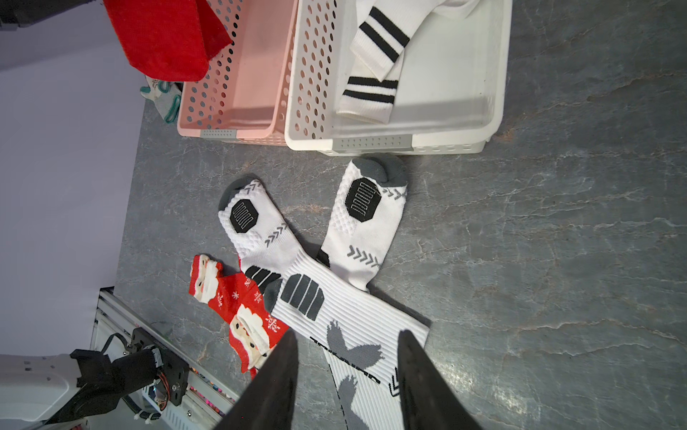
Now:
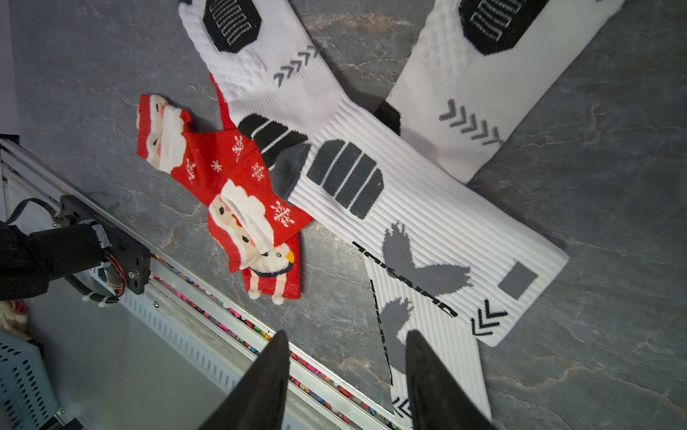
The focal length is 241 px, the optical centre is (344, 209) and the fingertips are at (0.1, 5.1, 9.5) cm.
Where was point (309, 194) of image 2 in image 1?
[282, 309]
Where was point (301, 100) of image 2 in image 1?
[278, 253]
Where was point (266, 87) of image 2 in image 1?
[261, 248]
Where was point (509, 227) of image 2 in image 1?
[394, 314]
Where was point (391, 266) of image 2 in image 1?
[334, 351]
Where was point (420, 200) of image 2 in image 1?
[345, 304]
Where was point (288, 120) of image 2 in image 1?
[270, 266]
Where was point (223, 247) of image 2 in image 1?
[238, 354]
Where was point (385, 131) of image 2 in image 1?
[320, 267]
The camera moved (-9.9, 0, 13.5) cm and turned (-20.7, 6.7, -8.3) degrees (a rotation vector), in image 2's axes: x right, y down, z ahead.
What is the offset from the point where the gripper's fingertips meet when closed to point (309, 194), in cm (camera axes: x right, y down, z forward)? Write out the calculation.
Same point in image 1: (282, 309)
Lens distortion: small
Corrected for the turn = (282, 309) rotated by (20.7, -6.7, 8.3) degrees = (249, 207)
Parallax in x = 249 - 309 = -60 px
Pixels from centre = 249 - 344 = -95 px
Depth = (focal length * move right - pixels from centre * move ahead) / parallax = (241 * (-9.9) - (-95) * 13.5) / (-60) = (-2385.9 - (-1282.5)) / (-60) = -1103.4 / (-60) = 18.4 cm
Right of the camera = (x - centre x) * depth / focal length = (309 - 344) * 18.4 / 241 = -2.7 cm
Down from the camera = (y - centre y) * depth / focal length = (194 - 209) * 18.4 / 241 = -1.1 cm
Offset = (right, down, depth) - fingertips = (-2.7, -1.1, 18.4) - (0.1, 5.1, 9.5) = (-2.8, -6.2, 8.9) cm
If I closed now, would that point be between the fingertips? no
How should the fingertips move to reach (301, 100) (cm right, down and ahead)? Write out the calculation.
Same point in image 1: (278, 253)
Lens distortion: small
Corrected for the turn = (278, 253) rotated by (20.7, -6.7, 8.3) degrees = (246, 152)
Parallax in x = 246 - 301 = -55 px
Pixels from centre = 246 - 344 = -98 px
Depth = (focal length * move right - pixels from centre * move ahead) / parallax = (241 * (-9.9) - (-98) * 13.5) / (-55) = (-2385.9 - (-1323)) / (-55) = -1062.9 / (-55) = 19.3 cm
Right of the camera ≈ -3.5 cm
Down from the camera ≈ -8.1 cm
Offset = (right, down, depth) - fingertips = (-3.5, -8.1, 19.3) - (0.1, 5.1, 9.5) = (-3.6, -13.2, 9.8) cm
If I closed now, would that point be between the fingertips? no
